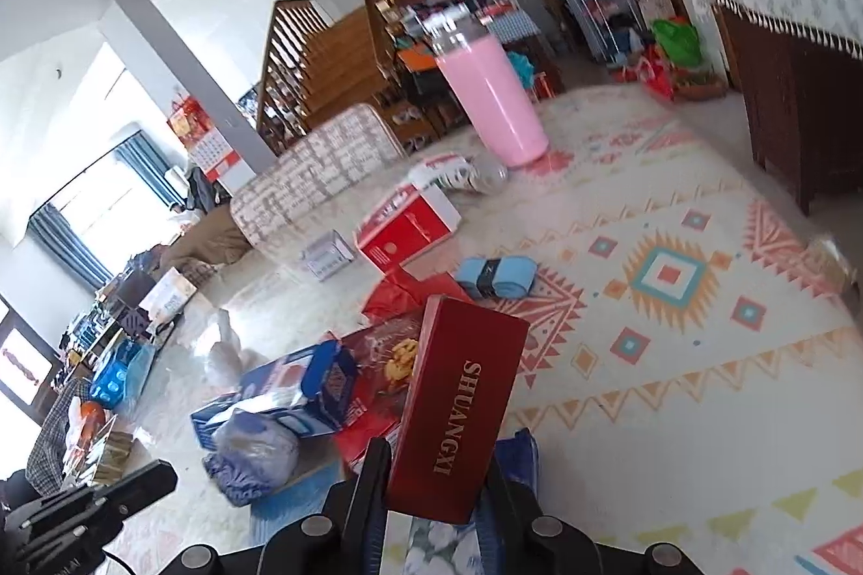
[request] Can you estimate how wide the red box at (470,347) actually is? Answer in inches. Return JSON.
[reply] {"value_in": 0.9}
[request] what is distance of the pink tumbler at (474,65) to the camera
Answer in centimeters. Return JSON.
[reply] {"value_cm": 31.4}
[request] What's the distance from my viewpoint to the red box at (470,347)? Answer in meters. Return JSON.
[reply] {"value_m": 0.094}
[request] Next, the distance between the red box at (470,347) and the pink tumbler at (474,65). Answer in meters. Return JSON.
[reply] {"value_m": 0.350}
